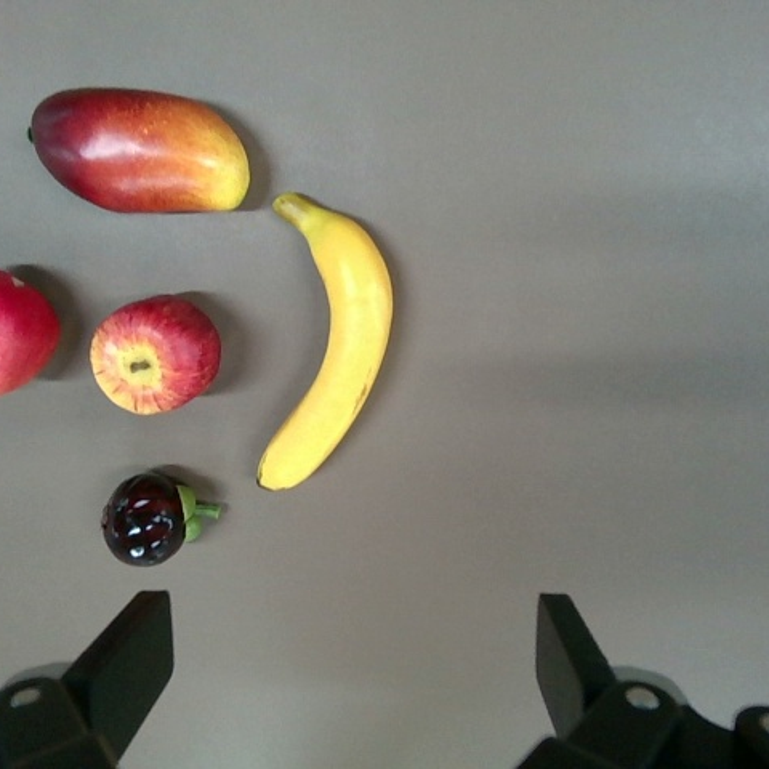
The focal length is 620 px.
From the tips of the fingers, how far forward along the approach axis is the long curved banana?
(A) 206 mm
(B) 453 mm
A
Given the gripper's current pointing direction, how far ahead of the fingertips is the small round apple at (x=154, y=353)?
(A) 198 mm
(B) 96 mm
A
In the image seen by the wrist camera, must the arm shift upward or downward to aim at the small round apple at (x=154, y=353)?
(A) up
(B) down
A
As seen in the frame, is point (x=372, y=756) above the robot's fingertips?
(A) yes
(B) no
B
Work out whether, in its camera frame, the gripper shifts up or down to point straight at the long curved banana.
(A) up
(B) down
A
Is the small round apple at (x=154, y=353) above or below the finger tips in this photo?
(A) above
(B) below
A
